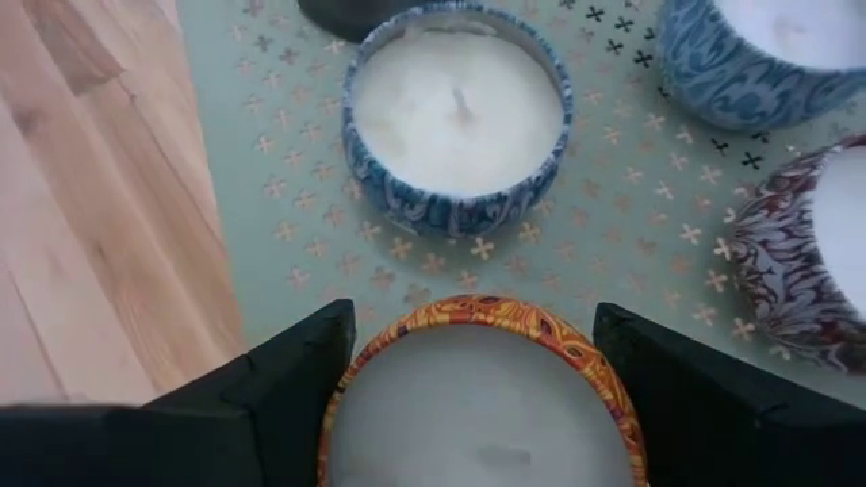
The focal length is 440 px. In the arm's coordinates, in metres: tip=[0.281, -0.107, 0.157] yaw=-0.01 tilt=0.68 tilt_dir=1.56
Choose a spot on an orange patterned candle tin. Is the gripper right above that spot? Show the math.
Orange patterned candle tin: pixel (481, 394)
Where the gripper would land: (475, 319)
Offset right in the picture ~ -0.003 m
Offset up in the picture ~ -0.018 m
Picture right, in the arm's axes = (cos(yaw), sin(yaw)) = (cos(-0.01), sin(-0.01)) = (1.000, -0.010)
Picture up, in the arm's axes = (-sin(yaw), cos(yaw)) = (0.010, 1.000)
Move = offset right * picture right + offset up * picture up = -0.003 * (1.000, -0.010) + (-0.018) * (0.010, 1.000) = (-0.003, -0.018) m
New position = tip + move = (0.281, -0.107) + (-0.003, -0.018) = (0.278, -0.125) m
Length of the move = sqrt((-0.003)**2 + (-0.018)**2) = 0.018 m
Lined up (within 0.02 m)? 0.018 < 0.02, so yes
